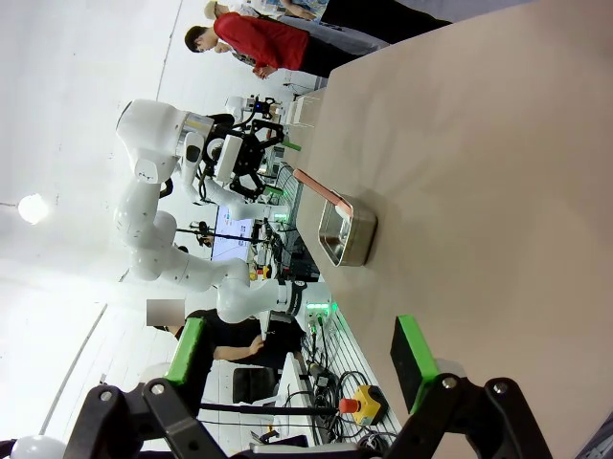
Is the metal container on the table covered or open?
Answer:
It is open, with no lid on it.
Please report the distance between the lens and the table near x=479, y=191.
Answer:
about 0.39 m
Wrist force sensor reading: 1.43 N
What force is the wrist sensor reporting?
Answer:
The wrist force sensor is reporting 1.43 N.
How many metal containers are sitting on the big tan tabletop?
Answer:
There is one metal container on it.
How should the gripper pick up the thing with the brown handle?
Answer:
Grip it gently but firmly around the brown handle and lift it clear of the metal container's walls.
